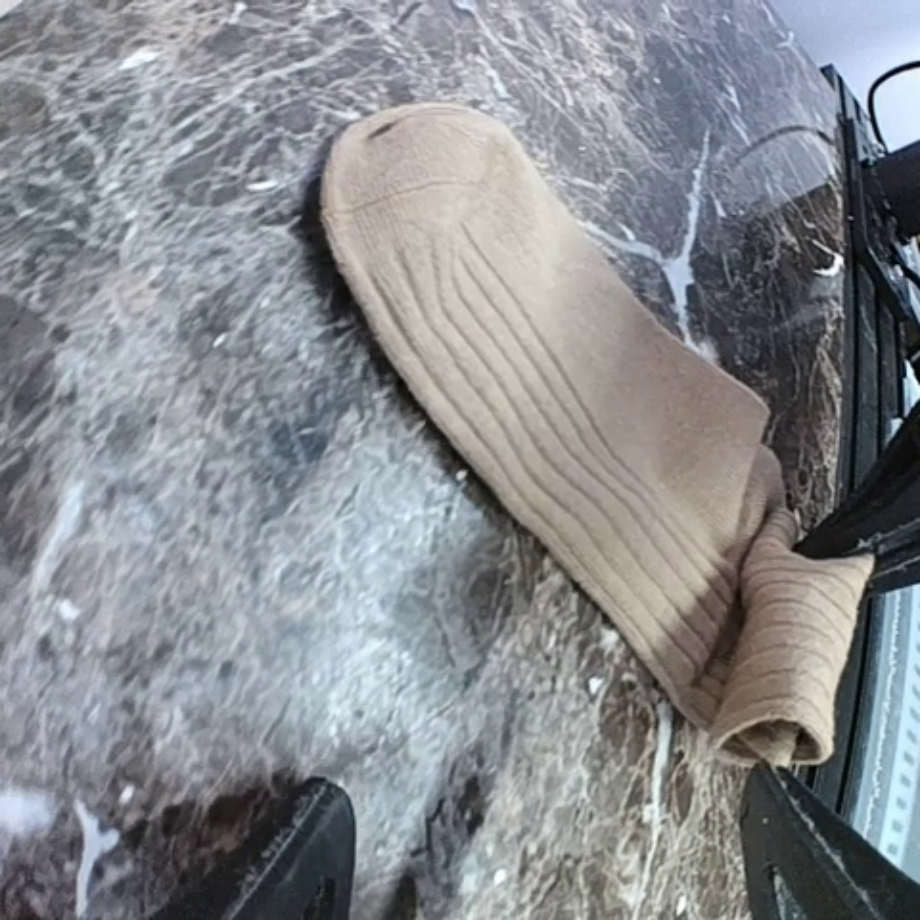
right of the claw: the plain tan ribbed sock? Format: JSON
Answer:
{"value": true}
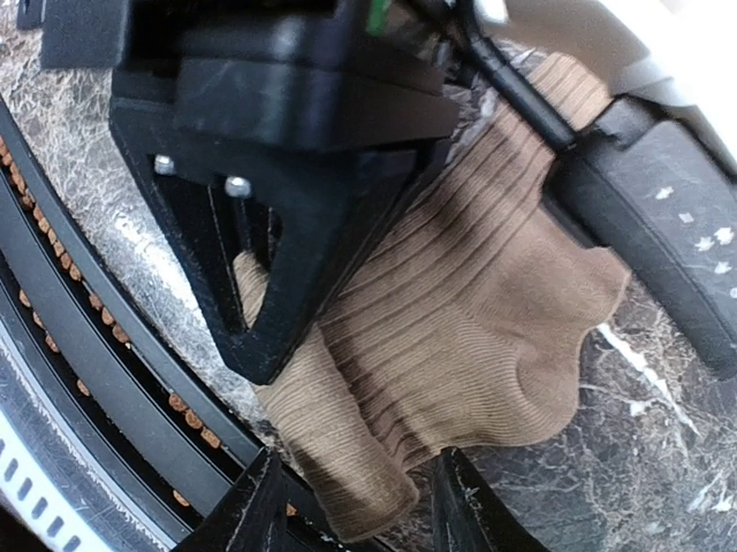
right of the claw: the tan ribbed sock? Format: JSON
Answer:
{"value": true}
